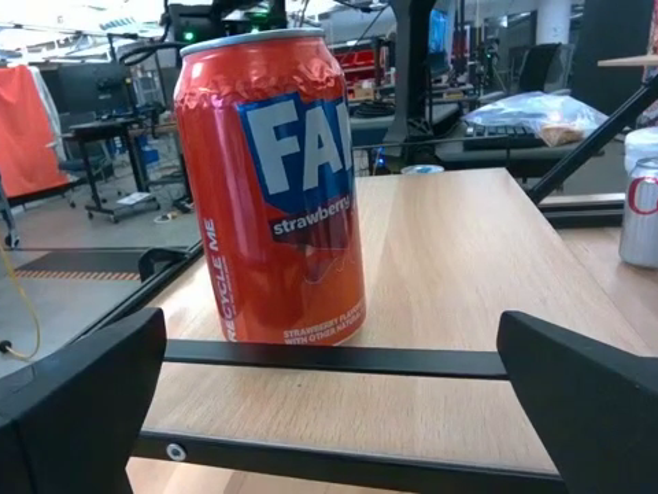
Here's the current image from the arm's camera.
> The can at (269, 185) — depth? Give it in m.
0.153 m
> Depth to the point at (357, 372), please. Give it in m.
0.163 m
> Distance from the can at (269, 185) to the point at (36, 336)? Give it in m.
2.755 m
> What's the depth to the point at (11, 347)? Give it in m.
2.234 m
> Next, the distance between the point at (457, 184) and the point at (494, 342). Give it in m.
0.264 m
